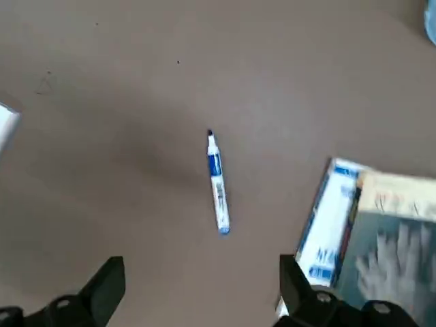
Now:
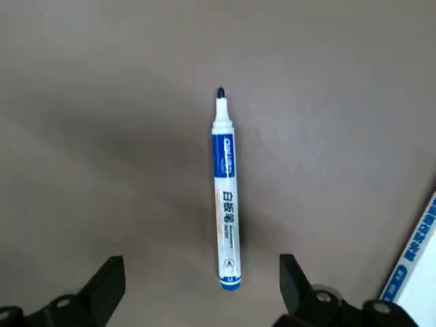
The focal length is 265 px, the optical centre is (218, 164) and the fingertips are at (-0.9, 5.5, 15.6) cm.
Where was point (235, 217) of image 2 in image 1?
[223, 195]
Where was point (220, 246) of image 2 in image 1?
[217, 211]
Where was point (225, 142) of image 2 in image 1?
[215, 158]
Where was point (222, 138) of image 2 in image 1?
[213, 156]
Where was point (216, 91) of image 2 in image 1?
[207, 131]
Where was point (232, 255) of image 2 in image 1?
[224, 216]
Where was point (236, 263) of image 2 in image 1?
[226, 219]
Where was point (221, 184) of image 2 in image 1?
[215, 179]
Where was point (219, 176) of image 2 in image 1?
[214, 175]
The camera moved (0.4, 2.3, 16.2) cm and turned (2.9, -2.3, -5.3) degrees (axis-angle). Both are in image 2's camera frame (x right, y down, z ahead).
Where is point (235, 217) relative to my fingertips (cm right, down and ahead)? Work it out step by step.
In image 1: (223, 195)
Lens distortion: small
With the camera's turn undone = (223, 195) rotated by (-2.9, 2.3, 5.3) degrees = (230, 210)
Parallax in y = 210 - 217 = -7 px, too small to triangulate
Depth by eye: about 17.6 cm
Right of the camera = (x - centre x) * depth / focal length = (235 - 218) * 17.6 / 265 = 1.1 cm
Down from the camera = (y - centre y) * depth / focal length = (217 - 164) * 17.6 / 265 = 3.5 cm
Offset = (right, down, depth) - fingertips = (1.1, 3.5, 17.6) - (-0.9, 5.5, 15.6) = (2.0, -2.0, 2.0) cm
Would closing now pinch that exact spot? no
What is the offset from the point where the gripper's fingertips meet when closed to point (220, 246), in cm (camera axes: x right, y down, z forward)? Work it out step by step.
In image 1: (217, 211)
Lens distortion: small, but the shift is too small to rely on once the turn is undone
Depth by eye: about 17.8 cm
Right of the camera = (x - centre x) * depth / focal length = (220 - 218) * 17.8 / 265 = 0.1 cm
Down from the camera = (y - centre y) * depth / focal length = (246 - 164) * 17.8 / 265 = 5.5 cm
Offset = (right, down, depth) - fingertips = (0.1, 5.5, 17.8) - (-0.9, 5.5, 15.6) = (1.0, 0.0, 2.2) cm
Would closing now pinch that exact spot? no
